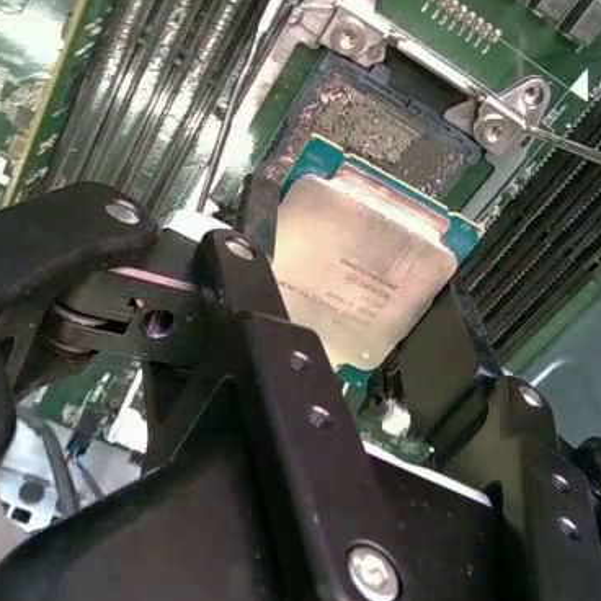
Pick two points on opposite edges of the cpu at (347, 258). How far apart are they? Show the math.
Real size: about 4.2 cm
Edges: (277, 217), (429, 307)
Size in pixels = sqrt((429 - 277)^2 + (307 - 217)^2) = 177 px
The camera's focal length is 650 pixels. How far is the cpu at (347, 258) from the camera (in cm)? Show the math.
Distance from the camera = focal length * real size / size in pixels = 650 * 4.2 / 177 = 15.4 cm
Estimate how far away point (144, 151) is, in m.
0.182
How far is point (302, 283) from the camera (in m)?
0.147
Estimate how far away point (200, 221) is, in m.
0.124
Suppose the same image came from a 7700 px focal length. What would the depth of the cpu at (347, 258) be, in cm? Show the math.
Distance from the camera = focal length * real size / size in pixels = 7700 * 4.2 / 177 = 182.7 cm
